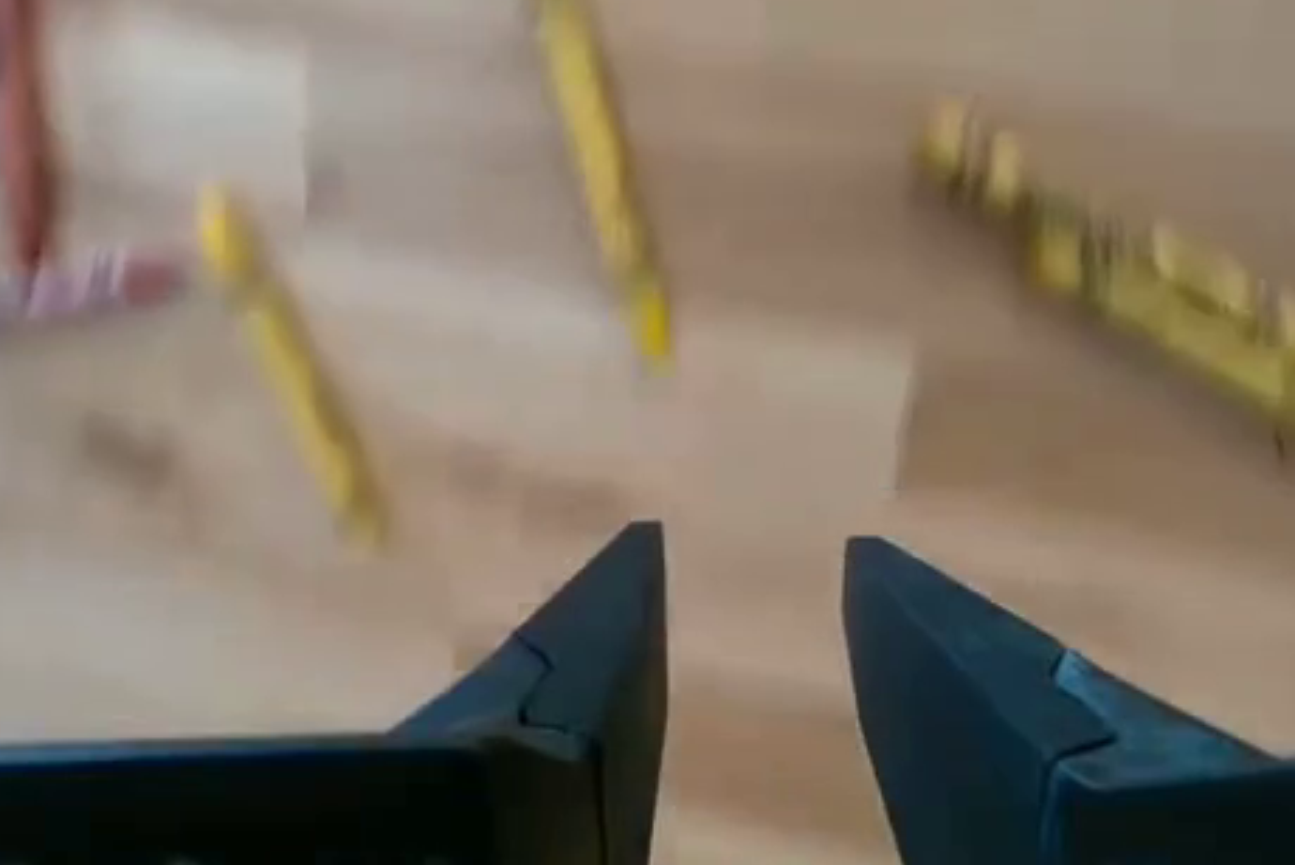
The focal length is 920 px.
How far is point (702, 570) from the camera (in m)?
0.219
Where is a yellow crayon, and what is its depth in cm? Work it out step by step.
Location: (246, 274)
Edge pixels: (206, 193), (378, 535)
Span in pixels = sqrt((378 - 206)^2 + (535 - 193)^2) = 383 px
Physical span: about 9.4 cm
Depth = focal length * physical span / span in pixels = 920 * 9.4 / 383 = 22.6 cm
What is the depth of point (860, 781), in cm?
22.7
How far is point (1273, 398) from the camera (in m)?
0.175
